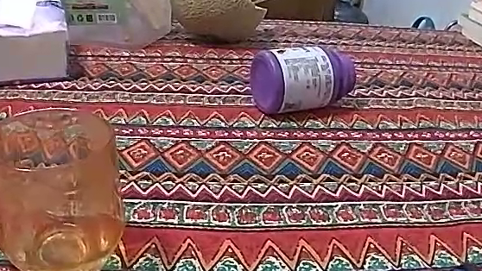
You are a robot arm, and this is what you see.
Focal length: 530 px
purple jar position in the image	(302,78)
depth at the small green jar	No small green jar visible
